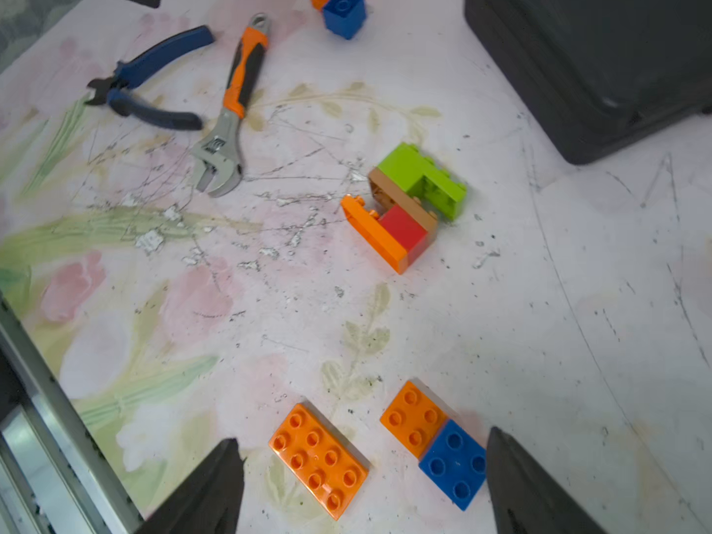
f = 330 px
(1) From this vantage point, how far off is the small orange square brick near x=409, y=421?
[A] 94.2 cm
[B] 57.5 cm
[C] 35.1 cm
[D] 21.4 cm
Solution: D
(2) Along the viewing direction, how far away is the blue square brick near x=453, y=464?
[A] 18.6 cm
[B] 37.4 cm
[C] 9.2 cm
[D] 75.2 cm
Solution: A
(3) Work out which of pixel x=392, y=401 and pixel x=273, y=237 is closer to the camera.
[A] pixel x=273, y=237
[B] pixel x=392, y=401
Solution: B
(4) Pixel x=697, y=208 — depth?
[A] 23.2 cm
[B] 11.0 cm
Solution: A
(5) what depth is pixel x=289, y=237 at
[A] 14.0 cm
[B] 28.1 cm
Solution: B
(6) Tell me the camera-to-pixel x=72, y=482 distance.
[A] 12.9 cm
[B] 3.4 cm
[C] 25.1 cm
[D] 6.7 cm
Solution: C
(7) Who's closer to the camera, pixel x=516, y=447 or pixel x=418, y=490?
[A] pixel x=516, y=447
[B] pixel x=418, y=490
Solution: A
